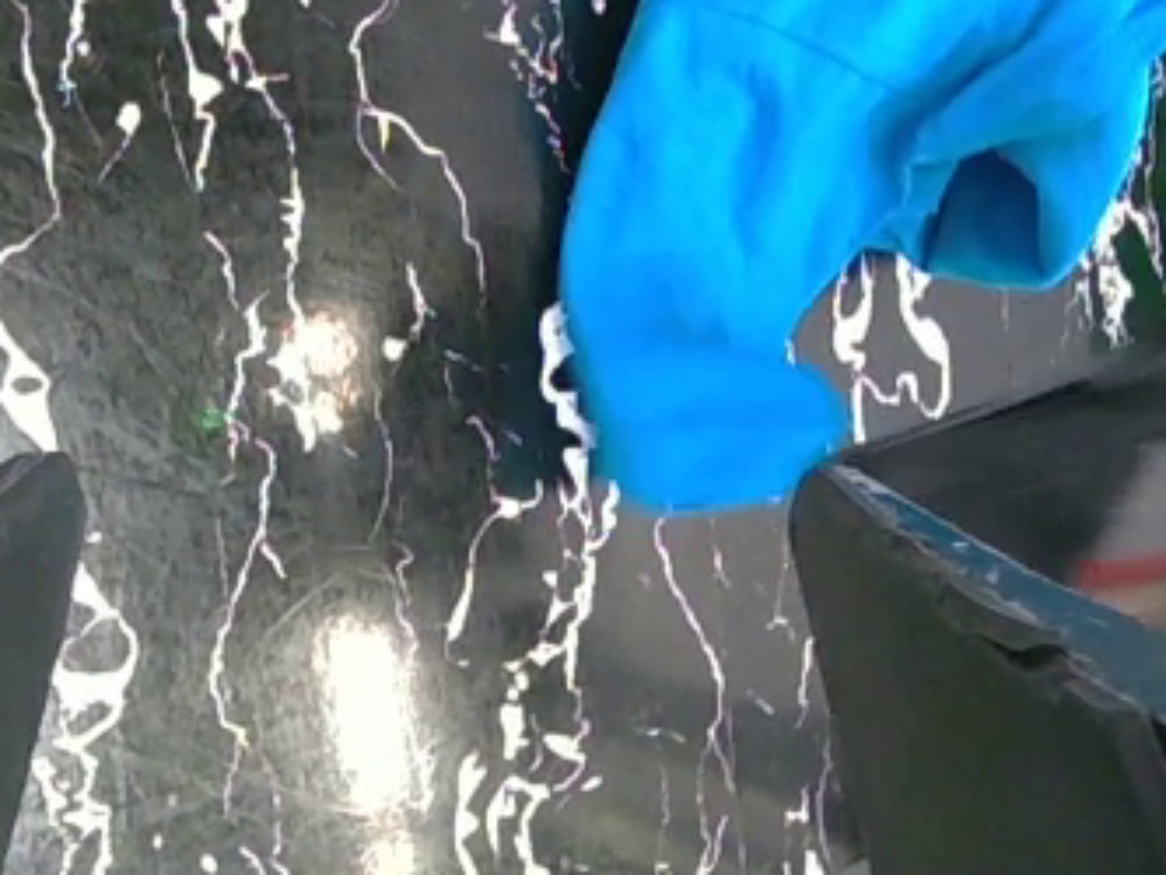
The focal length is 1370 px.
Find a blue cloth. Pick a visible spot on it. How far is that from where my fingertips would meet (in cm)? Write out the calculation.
Where the fingertips would meet: pixel (435, 498), depth ≈ 14.9 cm
Blue cloth: pixel (912, 1), depth ≈ 36.3 cm
Forward = object depth - fingertip depth = 36.3 - 14.9 = 21.4 cm
Right of the fingertips ≈ 12.4 cm
Down from the fingertips ≈ -10.4 cm
Straight-line distance = √(forward² + right² + down²) = √(21.4² + 12.4² + (-10.4)²) = 26.8 cm
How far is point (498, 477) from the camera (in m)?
0.376
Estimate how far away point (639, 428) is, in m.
0.378
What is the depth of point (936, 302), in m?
0.501
